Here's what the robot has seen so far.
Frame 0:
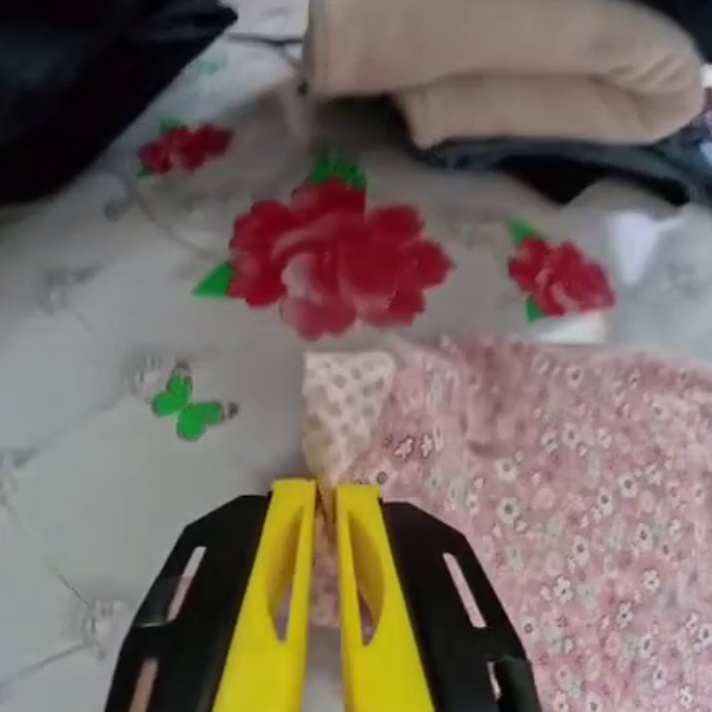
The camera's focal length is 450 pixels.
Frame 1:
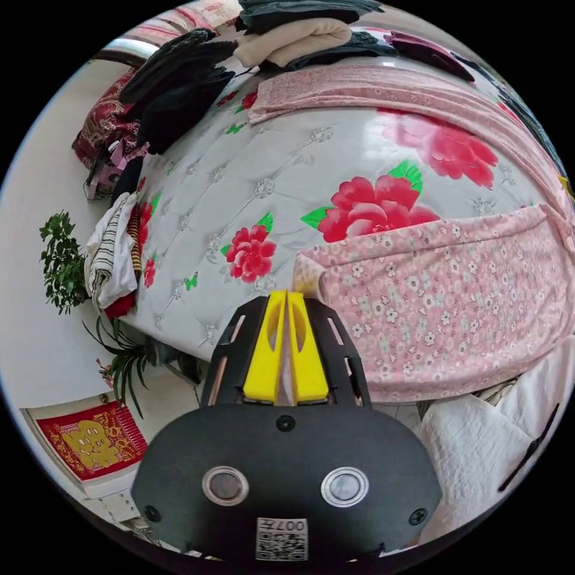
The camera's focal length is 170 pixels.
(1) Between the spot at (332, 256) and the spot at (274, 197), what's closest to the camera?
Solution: The spot at (332, 256)
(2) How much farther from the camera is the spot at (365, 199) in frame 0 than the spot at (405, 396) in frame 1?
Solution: 21.0 centimetres
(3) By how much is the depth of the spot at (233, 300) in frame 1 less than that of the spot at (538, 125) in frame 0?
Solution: 9.0 centimetres
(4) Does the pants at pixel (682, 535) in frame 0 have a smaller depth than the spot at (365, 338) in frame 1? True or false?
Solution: False
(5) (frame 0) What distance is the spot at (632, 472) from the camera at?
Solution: 24.0 centimetres
